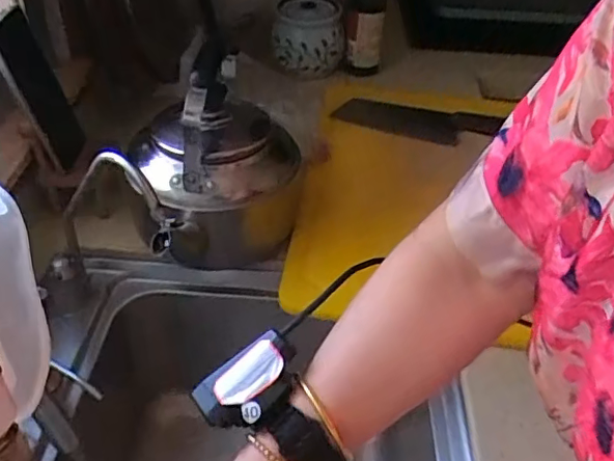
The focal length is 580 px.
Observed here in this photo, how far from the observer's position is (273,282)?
656 mm

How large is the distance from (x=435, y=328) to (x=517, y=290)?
5.3cm

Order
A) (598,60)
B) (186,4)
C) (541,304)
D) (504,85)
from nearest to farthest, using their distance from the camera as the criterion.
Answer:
(598,60) → (541,304) → (186,4) → (504,85)

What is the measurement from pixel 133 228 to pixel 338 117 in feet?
1.17

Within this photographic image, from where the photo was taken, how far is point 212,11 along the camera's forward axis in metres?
1.00

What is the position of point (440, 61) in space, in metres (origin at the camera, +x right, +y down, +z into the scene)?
(0.232, -0.293, 1.018)

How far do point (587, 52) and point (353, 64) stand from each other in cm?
71.8

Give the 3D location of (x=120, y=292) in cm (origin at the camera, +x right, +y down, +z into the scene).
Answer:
(-20.6, 6.8, 64.6)

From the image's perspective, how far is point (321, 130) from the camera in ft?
2.60

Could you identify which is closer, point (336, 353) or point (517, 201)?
point (517, 201)

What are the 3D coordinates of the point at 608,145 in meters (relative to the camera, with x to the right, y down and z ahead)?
(0.129, -0.036, 0.253)

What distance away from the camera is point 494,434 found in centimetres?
49.4

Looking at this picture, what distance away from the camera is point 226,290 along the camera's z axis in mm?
652

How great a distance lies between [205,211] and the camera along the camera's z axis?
1.827ft

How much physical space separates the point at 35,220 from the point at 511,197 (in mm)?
533

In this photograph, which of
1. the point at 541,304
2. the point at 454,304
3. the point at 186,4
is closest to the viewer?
the point at 541,304

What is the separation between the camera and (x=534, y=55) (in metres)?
1.03

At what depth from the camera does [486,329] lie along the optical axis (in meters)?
0.36

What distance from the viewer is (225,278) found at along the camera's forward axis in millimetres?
654

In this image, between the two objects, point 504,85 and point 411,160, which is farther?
point 504,85

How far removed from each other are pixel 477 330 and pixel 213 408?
0.552 ft

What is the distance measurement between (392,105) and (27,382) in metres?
0.77

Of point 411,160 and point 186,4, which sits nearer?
point 411,160
